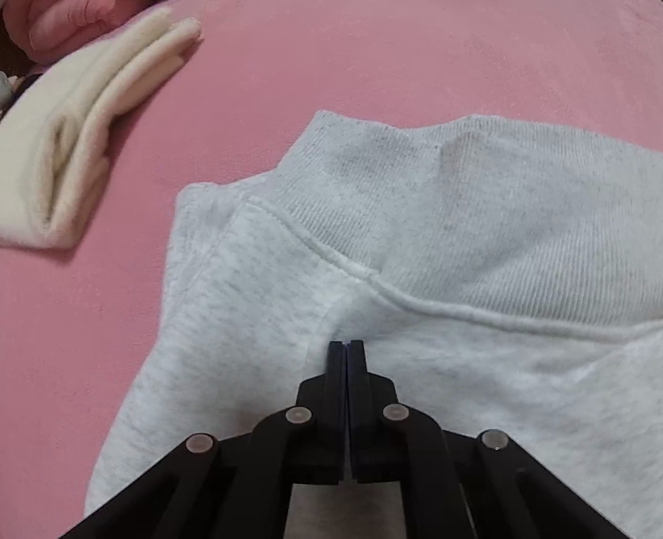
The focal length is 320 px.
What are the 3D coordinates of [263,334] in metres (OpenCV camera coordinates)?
(-0.031, 0.029, 0.140)

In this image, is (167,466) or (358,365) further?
(358,365)

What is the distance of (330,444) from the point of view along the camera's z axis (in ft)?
0.255

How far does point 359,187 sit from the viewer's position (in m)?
0.160

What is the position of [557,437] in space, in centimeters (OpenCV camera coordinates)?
(10.7, 8.1, 10.9)

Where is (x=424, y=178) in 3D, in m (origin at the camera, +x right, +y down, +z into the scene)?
(0.049, -0.048, 0.160)

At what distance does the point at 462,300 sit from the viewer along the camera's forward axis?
13.4 cm

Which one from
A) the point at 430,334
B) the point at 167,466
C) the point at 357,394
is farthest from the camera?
the point at 430,334

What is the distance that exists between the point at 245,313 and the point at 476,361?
0.347 ft

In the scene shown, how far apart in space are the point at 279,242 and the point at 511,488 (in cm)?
13.1

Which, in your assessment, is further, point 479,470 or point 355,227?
point 355,227

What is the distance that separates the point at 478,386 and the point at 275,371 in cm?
9.1

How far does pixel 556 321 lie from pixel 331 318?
0.104m

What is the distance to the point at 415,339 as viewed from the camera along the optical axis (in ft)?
0.454

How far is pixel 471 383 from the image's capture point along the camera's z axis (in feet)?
0.418

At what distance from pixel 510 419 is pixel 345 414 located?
8.6 centimetres

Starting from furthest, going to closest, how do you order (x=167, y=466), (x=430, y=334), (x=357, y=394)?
1. (x=430, y=334)
2. (x=357, y=394)
3. (x=167, y=466)

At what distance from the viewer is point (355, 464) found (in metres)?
0.073

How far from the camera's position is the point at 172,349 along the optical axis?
0.130 metres

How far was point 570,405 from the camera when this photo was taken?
0.112 meters

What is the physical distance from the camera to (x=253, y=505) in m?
0.050

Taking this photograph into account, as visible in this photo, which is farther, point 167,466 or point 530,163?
point 530,163

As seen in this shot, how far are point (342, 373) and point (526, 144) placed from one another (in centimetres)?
16.6
